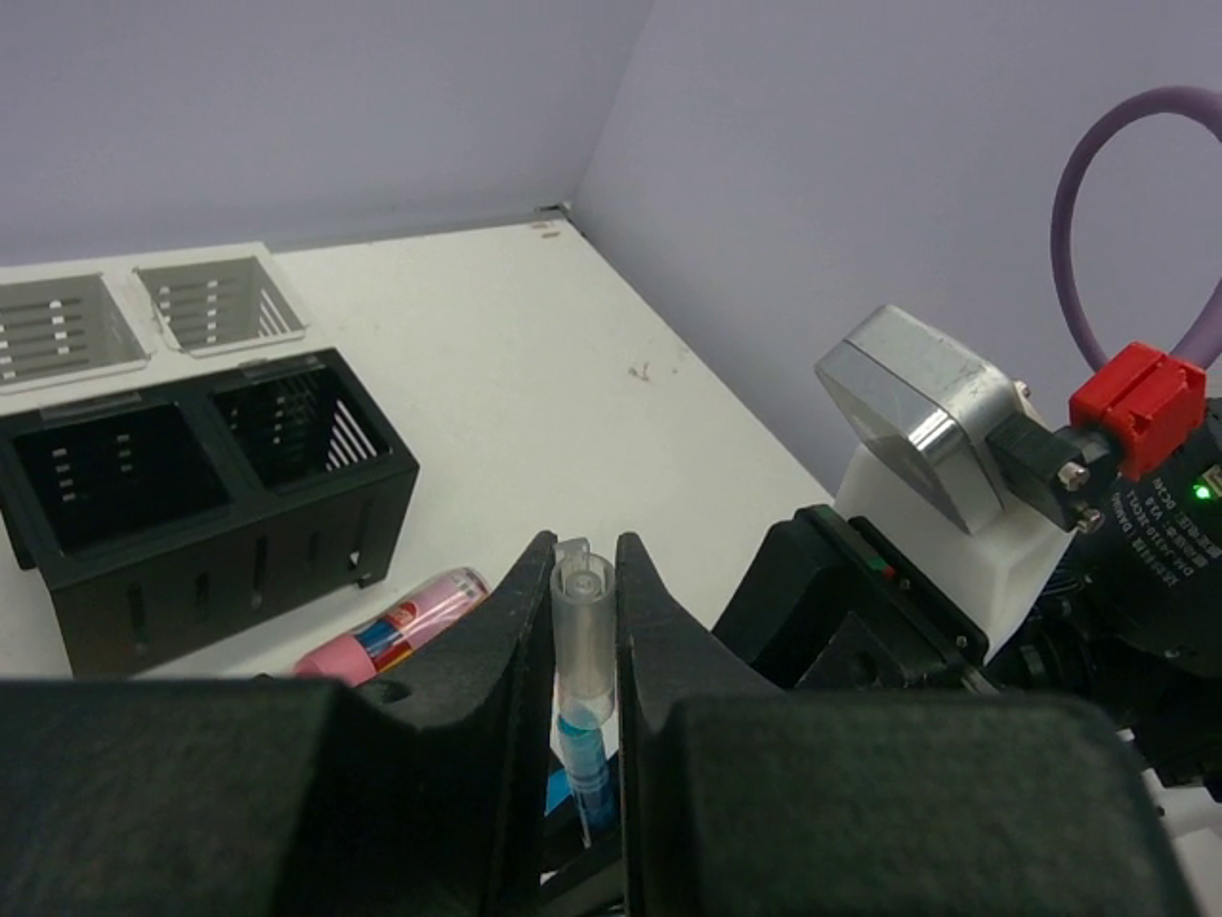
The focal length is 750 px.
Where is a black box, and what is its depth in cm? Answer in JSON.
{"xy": [218, 553], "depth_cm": 37.9}
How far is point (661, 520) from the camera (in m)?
0.675
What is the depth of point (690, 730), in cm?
3.7
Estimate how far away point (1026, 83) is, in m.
0.607
